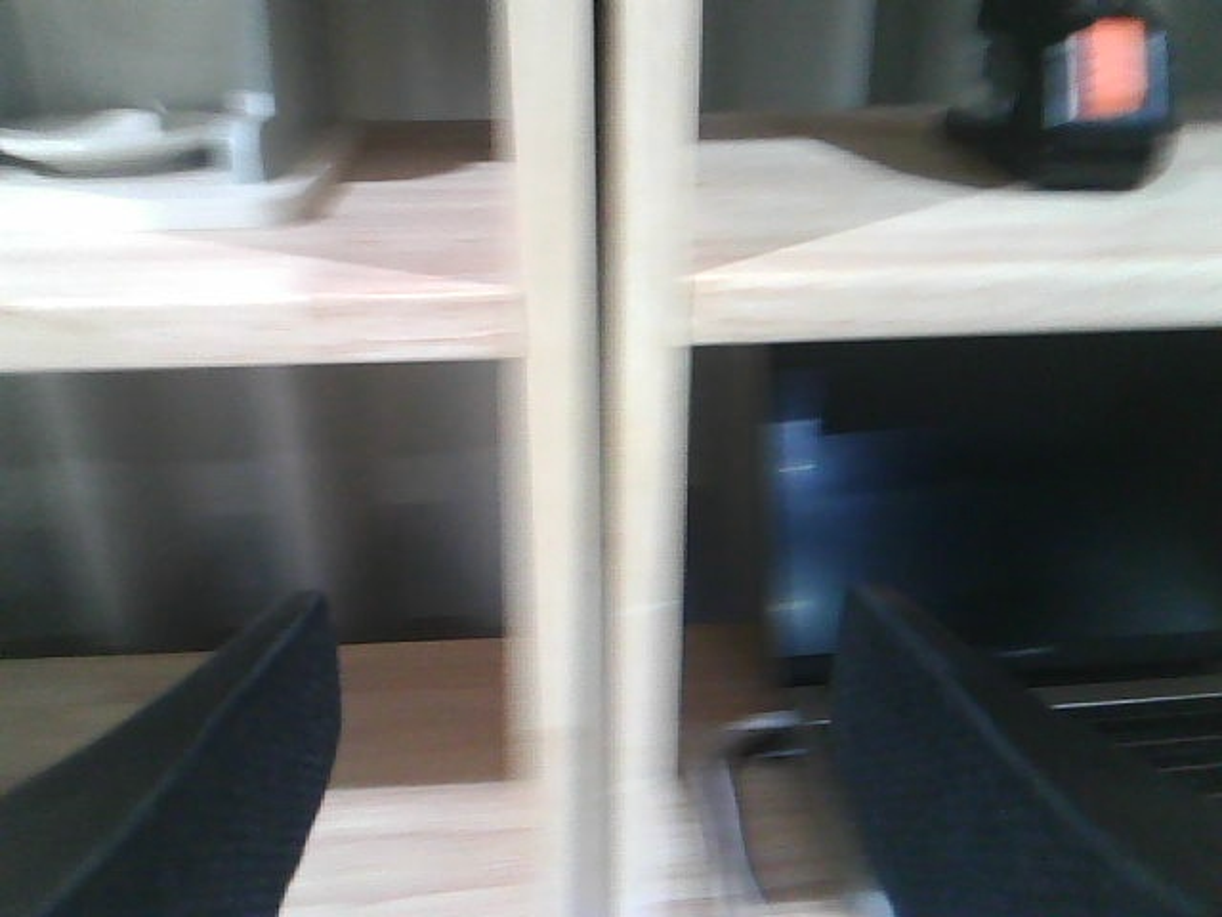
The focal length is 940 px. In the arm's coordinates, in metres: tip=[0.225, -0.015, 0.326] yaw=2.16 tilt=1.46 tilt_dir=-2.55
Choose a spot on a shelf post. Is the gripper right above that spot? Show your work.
Shelf post: pixel (594, 381)
Spot straight below the gripper: (586, 745)
Offset right in the image ≈ 0.003 m
Offset up in the image ≈ 0.143 m
Image right, in the arm's axes = (cos(yaw), sin(yaw)) = (cos(2.16), sin(2.16)) = (-0.556, 0.831)
Image up, in the arm's axes = (-sin(yaw), cos(yaw)) = (-0.831, -0.556)
Move = offset right × image right + offset up × image up = 0.003 × (-0.556, 0.831) + 0.143 × (-0.831, -0.556) = (-0.121, -0.077) m
Target = tip + move = (0.225, -0.015) + (-0.121, -0.077) = (0.104, -0.092) m
Distance to move = √((-0.121)² + (-0.077)²) = 0.143 m
Lined up (within 0.02 m)? 0.143 ≥ 0.02, so no
